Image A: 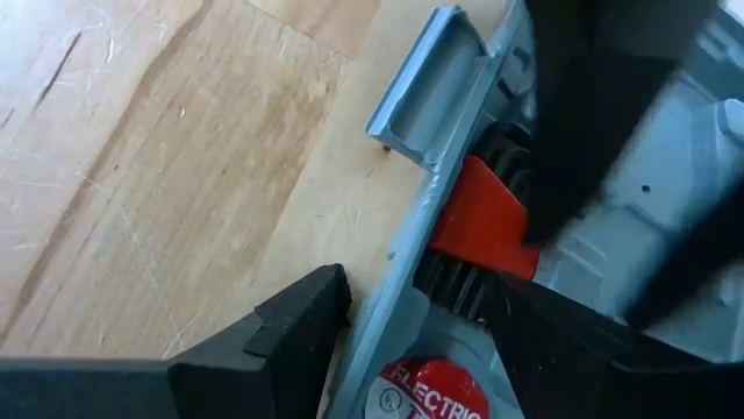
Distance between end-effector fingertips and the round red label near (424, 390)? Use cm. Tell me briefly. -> 3.0 cm away.
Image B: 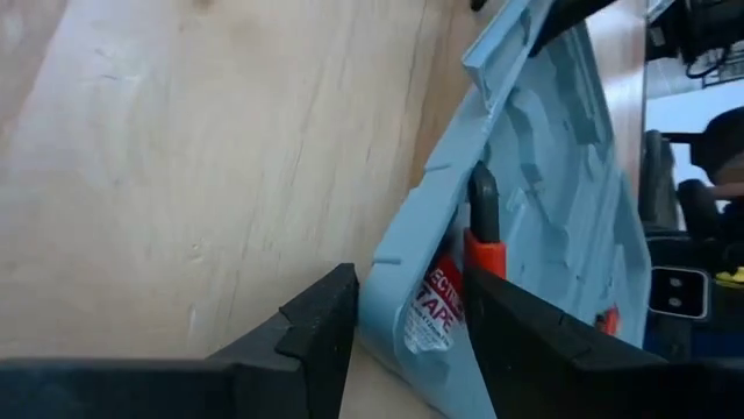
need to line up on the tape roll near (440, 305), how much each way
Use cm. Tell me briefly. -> 0.9 cm right and 0.9 cm down, then it's aligned.
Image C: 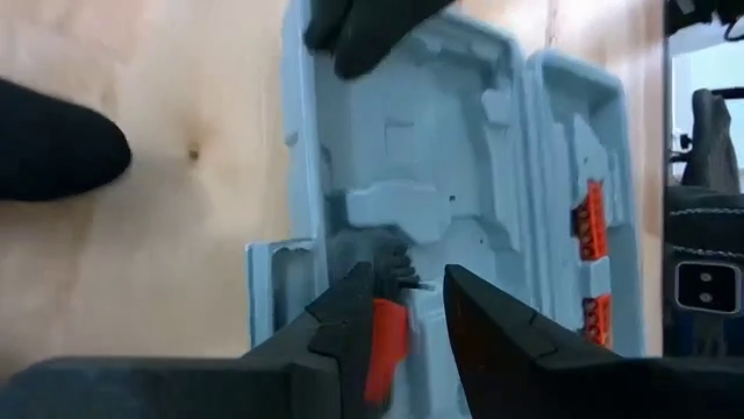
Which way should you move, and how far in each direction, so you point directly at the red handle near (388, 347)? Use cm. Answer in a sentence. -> Move the gripper 0.6 cm left and 2.7 cm down.
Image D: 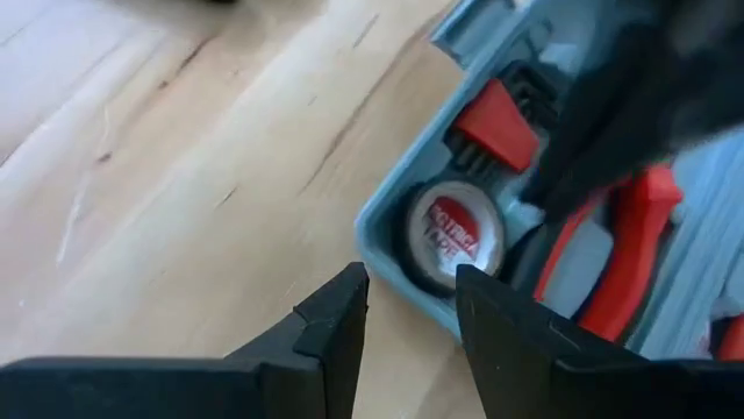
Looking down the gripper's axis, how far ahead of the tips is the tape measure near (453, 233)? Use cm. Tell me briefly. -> Roughly 3.3 cm ahead of the tips.
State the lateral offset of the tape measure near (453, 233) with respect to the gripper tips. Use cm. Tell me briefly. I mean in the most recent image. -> About 1.9 cm right, I think.
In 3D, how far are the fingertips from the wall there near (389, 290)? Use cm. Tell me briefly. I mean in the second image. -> 1.8 cm, roughly.
